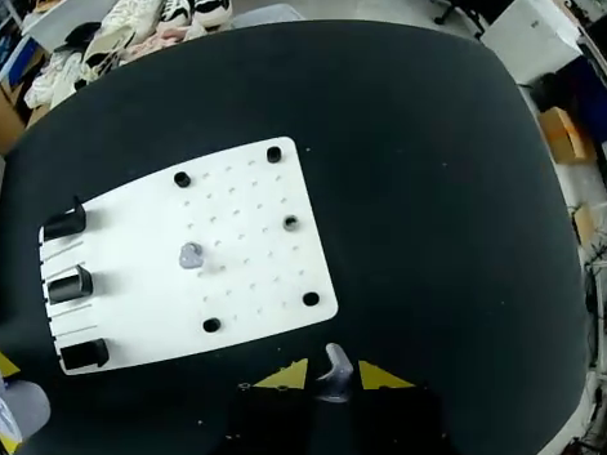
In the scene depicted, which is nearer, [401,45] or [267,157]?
[267,157]

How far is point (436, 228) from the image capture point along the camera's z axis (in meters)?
0.23

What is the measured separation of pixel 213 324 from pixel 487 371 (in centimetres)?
27.9

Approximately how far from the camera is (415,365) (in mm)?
208

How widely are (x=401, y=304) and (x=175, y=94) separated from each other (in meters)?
0.31

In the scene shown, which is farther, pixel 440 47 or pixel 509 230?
pixel 440 47

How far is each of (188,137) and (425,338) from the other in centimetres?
29.1

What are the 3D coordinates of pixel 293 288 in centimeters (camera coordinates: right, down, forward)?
(-0.8, 4.7, 20.7)

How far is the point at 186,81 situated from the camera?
0.820 feet

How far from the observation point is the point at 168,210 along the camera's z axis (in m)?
0.21

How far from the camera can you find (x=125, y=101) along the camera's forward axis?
0.24 metres

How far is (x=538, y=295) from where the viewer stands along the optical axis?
233 millimetres

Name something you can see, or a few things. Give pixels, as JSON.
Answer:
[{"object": "earbud", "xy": [331, 370]}]

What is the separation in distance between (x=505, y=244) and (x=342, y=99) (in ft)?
0.77

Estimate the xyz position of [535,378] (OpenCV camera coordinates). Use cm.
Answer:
(29.6, 18.7, 21.2)

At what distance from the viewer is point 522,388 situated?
20.9cm

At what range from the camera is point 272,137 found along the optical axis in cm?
24.1

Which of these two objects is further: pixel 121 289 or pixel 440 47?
pixel 440 47
